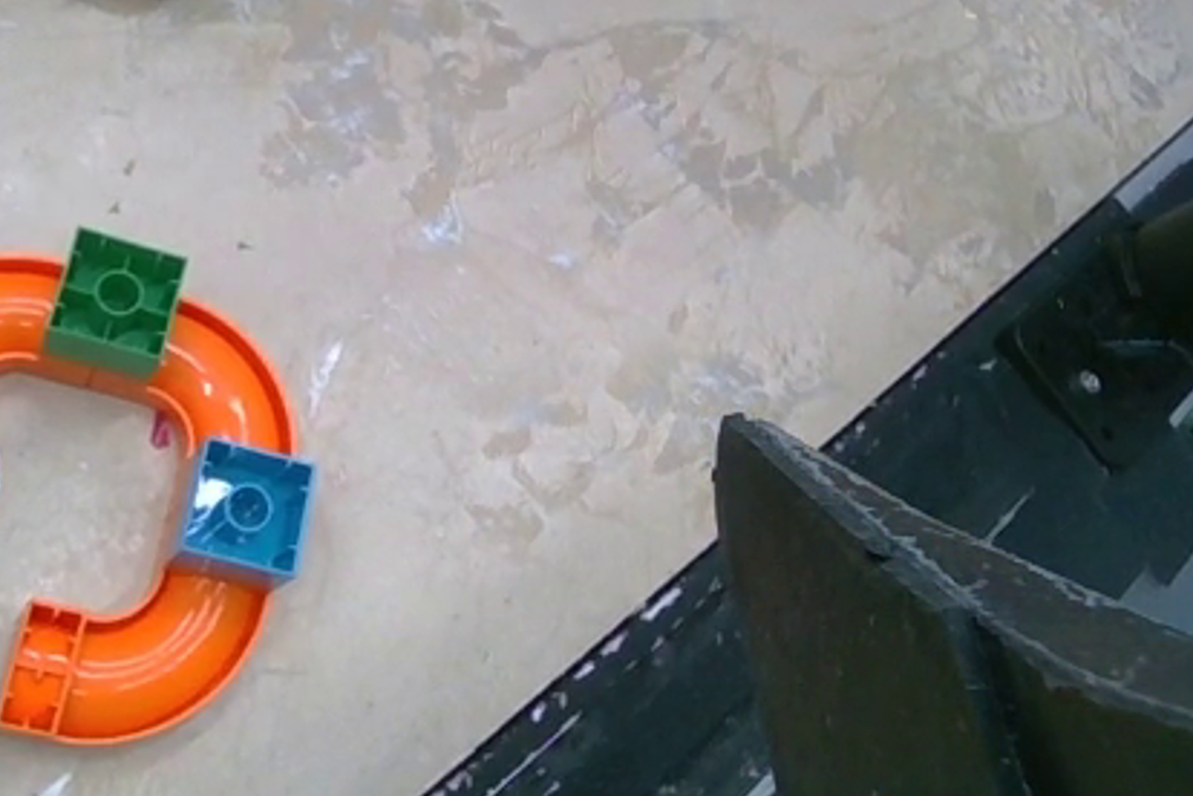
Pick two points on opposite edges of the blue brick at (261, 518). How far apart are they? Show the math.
Physical span ≈ 3.3 cm
Opposite edges: (186, 500), (303, 529)
Apparent span = √((303 − 186)² + (529 − 500)²) = 121 px
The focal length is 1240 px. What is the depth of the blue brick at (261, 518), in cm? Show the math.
Distance = focal length × physical span / apparent span = 1240 × 3.3 / 121 = 33.8 cm
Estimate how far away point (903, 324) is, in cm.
49.6
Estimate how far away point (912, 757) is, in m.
0.091
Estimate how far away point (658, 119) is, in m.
0.493
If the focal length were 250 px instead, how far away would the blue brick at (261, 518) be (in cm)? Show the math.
Distance = focal length × physical span / apparent span = 250 × 3.3 / 121 = 6.8 cm
